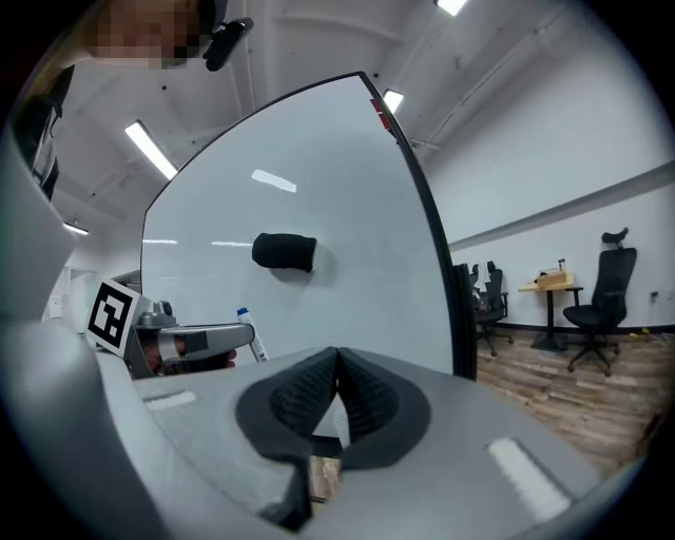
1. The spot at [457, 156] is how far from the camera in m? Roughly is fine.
1.85 m.
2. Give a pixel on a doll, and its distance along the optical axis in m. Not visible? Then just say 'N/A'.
N/A
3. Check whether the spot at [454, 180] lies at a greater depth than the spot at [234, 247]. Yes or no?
Yes.
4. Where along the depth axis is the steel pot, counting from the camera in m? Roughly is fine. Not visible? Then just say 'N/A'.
N/A
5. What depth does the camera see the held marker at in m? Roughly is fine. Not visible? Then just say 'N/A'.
0.17 m.
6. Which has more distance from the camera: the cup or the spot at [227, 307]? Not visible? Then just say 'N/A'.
N/A
